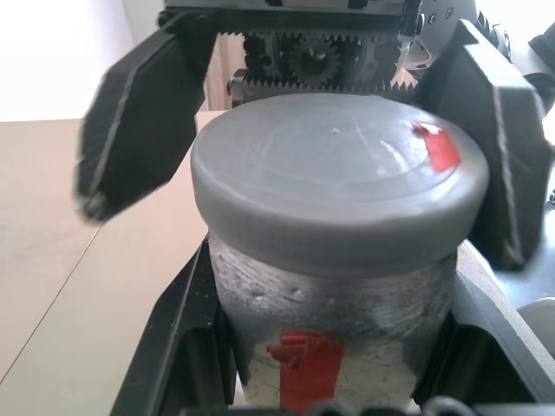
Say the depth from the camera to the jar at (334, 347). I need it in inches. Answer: About 2 inches.
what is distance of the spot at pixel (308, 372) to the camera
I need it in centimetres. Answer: About 6 centimetres.
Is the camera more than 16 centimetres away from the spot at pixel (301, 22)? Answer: No.
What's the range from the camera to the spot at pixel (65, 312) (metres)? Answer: About 0.28 metres.
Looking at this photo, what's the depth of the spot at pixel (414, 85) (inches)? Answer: About 4 inches.
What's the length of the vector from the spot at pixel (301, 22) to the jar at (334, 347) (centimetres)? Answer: About 8 centimetres.
